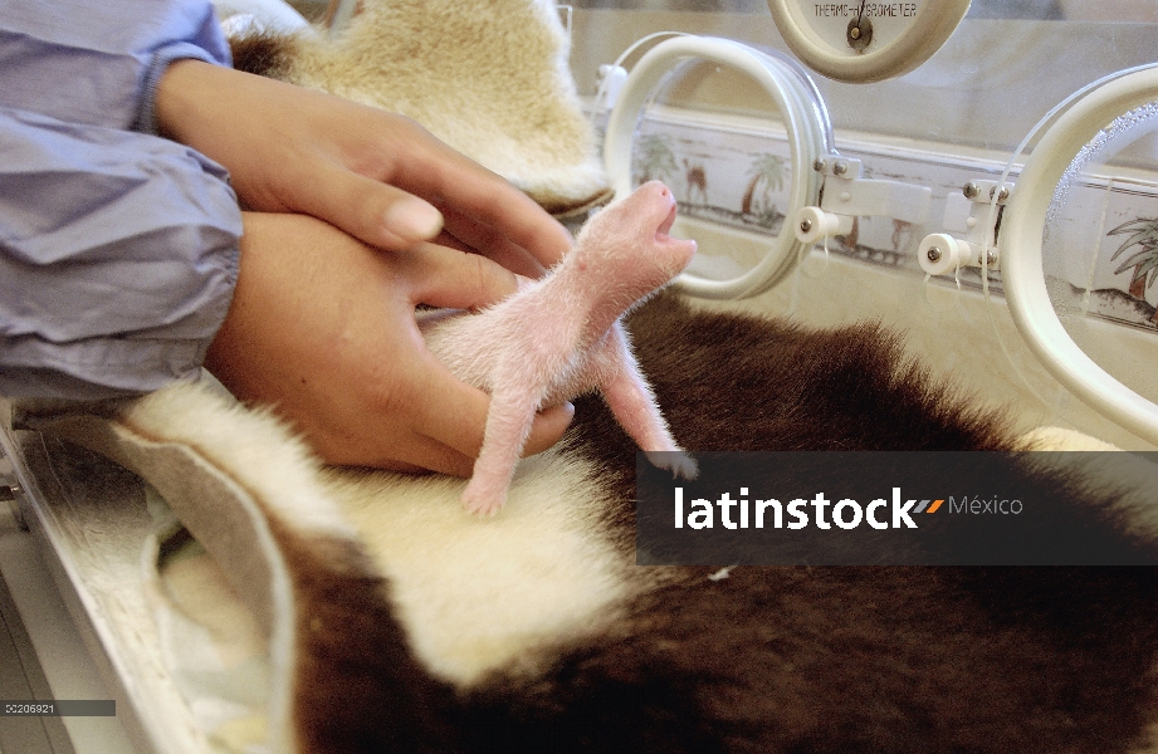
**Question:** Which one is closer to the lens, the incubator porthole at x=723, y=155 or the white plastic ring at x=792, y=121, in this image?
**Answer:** white plastic ring

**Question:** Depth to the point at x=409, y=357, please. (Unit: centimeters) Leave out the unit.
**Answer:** 34.4

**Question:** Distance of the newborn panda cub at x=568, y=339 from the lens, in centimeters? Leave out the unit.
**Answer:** 34.4

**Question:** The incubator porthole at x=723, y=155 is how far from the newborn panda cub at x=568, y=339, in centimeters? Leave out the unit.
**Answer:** 37.2

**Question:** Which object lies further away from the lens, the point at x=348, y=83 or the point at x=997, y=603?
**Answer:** point at x=348, y=83

